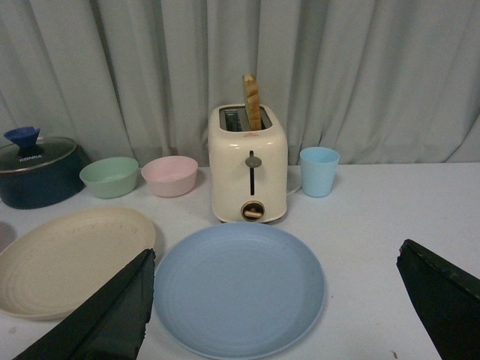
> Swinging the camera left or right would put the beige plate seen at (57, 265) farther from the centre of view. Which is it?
right
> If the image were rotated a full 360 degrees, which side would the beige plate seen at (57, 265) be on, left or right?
left
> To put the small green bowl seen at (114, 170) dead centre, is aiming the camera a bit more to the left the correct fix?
yes
